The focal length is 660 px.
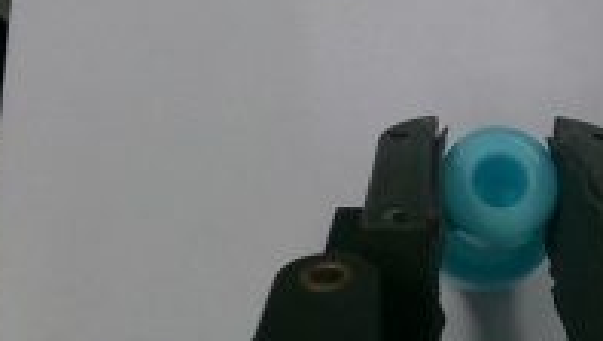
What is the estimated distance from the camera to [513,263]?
8.9cm

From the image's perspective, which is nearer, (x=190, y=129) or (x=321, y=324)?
(x=321, y=324)

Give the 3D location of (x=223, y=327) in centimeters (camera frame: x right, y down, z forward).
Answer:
(-1.5, 3.1, 14.0)

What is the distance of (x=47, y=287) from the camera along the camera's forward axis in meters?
0.153

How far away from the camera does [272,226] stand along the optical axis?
0.144 m

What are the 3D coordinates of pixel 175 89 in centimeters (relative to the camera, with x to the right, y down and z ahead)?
(-2.8, -1.9, 15.9)

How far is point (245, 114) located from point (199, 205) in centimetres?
2.2

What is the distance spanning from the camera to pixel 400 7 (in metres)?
0.151

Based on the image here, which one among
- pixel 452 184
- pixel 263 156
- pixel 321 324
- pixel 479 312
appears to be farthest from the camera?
pixel 263 156

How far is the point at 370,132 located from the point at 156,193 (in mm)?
48

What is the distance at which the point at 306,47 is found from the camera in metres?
0.154

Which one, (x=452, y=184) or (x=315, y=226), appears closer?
(x=452, y=184)

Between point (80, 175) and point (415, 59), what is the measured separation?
0.079 metres

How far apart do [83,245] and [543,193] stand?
0.346ft

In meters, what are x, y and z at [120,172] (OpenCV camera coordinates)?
(-0.039, 0.000, 0.156)

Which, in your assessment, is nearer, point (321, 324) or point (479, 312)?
point (321, 324)

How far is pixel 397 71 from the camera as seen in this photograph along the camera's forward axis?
147 mm

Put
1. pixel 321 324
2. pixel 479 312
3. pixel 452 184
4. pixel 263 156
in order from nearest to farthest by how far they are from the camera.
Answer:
pixel 321 324, pixel 452 184, pixel 479 312, pixel 263 156

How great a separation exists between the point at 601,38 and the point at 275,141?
0.249ft

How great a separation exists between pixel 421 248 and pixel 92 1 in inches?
5.24

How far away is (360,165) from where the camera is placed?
0.467 ft

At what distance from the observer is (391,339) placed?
0.068 m

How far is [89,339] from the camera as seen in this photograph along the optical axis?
14.7 cm
